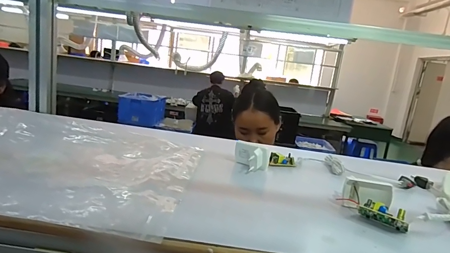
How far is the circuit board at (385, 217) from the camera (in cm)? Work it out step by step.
Edge pixels: (358, 205), (409, 225)
Physical size ~ 6.3 cm
Size in pixels = sqrt((409 - 358)**2 + (225 - 205)**2) = 55 px
Focal length ~ 310 px
Depth = focal length * physical size / size in pixels = 310 * 6.3 / 55 = 35.5 cm
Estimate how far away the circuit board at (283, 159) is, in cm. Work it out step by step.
Edge pixels: (269, 158), (294, 160)
Physical size ~ 4.4 cm
Size in pixels = sqrt((294 - 269)**2 + (160 - 158)**2) = 25 px
Depth = focal length * physical size / size in pixels = 310 * 4.4 / 25 = 54.6 cm
